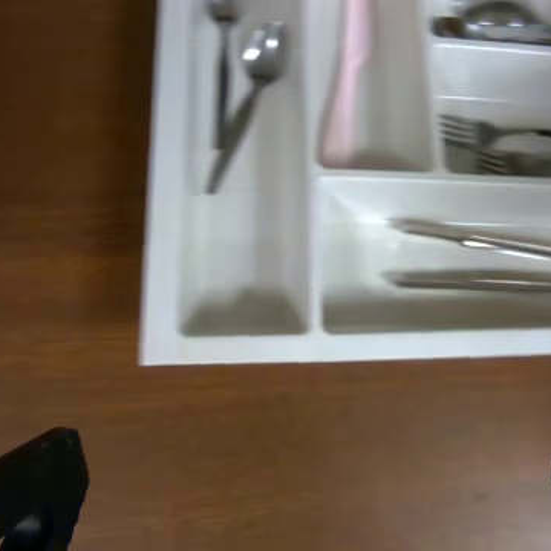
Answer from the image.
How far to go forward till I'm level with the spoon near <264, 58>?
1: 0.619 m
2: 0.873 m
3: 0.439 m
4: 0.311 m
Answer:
4
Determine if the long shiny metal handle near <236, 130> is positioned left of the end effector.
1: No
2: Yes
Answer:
2
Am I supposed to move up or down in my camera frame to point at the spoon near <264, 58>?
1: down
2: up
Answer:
2
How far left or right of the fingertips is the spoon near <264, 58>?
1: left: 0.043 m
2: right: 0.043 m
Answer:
1
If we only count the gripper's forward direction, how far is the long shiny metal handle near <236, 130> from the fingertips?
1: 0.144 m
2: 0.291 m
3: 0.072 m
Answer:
2
